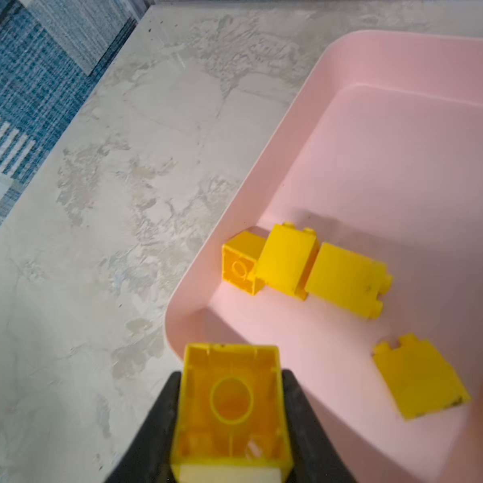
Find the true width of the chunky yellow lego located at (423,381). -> 1.2 inches
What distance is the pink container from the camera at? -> 7.8 inches
